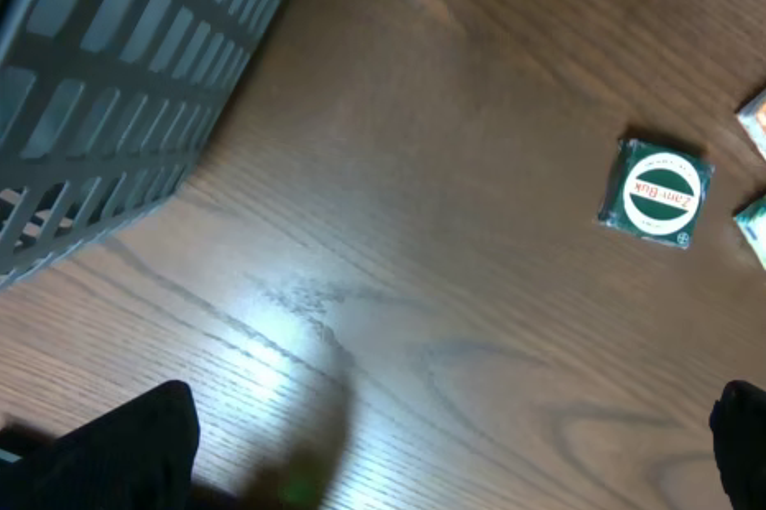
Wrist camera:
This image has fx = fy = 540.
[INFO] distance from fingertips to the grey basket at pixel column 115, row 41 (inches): 6
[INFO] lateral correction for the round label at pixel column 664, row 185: right
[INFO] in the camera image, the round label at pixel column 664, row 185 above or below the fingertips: above
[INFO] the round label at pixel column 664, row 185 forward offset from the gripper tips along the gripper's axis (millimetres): 268
